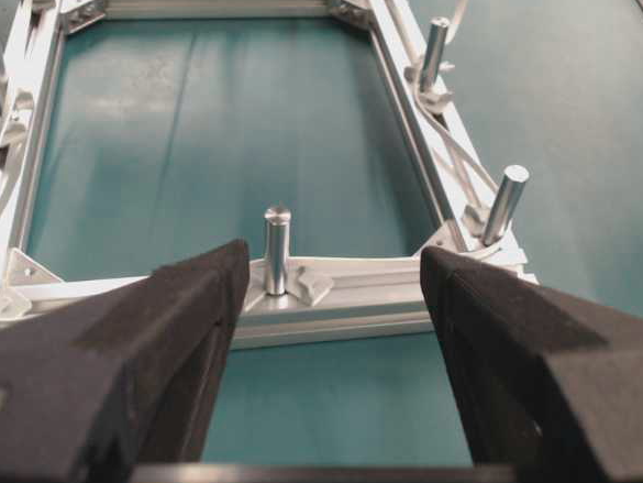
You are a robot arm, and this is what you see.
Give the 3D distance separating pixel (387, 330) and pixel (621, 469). 291 mm.
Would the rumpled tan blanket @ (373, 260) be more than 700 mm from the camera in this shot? Not in view.
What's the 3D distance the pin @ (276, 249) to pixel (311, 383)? 74 mm.
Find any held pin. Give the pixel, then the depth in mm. No held pin in view.
